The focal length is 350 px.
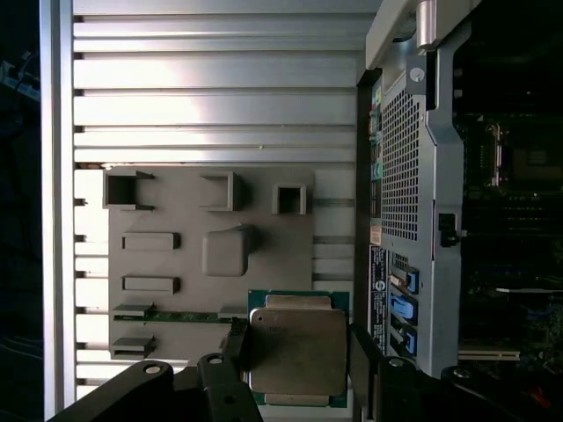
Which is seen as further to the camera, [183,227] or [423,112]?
[183,227]

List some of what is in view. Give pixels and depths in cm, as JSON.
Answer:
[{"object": "case", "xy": [400, 149], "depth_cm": 26.6}, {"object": "cpu", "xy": [298, 338], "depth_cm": 15.0}]

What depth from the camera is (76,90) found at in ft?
1.243

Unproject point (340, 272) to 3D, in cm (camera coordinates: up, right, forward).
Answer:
(-5.8, 6.5, 37.3)

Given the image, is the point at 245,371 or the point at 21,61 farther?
the point at 21,61

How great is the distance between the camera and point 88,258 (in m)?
0.381

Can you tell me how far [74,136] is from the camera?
14.86 inches

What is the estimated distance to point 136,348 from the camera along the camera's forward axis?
13.81 inches

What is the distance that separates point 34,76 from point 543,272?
1.526 metres

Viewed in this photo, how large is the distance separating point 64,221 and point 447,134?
0.382 m

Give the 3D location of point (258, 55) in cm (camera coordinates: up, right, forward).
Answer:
(17.3, -2.3, 37.1)

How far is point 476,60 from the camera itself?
0.341 metres

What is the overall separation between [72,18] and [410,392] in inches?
18.33

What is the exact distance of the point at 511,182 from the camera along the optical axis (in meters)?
0.347

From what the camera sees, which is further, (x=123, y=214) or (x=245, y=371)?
(x=123, y=214)

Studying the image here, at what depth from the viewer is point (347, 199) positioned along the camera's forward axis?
372 millimetres

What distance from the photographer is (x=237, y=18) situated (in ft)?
1.216

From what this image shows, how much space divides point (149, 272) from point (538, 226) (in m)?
0.404
